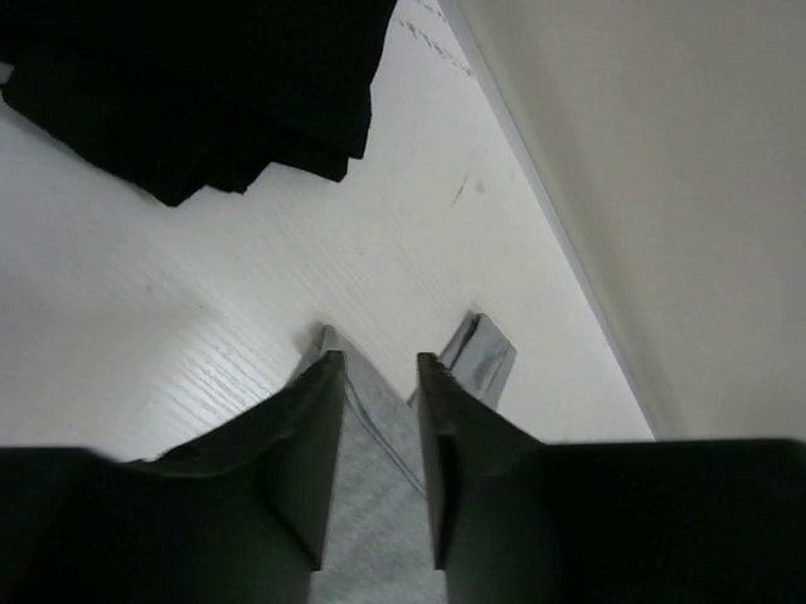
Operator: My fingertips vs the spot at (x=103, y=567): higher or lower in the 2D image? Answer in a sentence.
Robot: In the 2D image, the fingertips appear higher than the spot at (x=103, y=567).
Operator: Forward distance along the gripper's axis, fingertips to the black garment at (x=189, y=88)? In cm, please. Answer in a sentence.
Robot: In the pointing direction, the distance still to close between the jaws and the black garment at (x=189, y=88) is 9.1 cm.
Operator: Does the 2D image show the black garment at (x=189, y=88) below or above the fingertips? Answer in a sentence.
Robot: In the 2D image, the black garment at (x=189, y=88) is above the fingertips.
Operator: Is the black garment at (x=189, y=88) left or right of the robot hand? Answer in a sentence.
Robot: Measured against the claw, the black garment at (x=189, y=88) lies left.
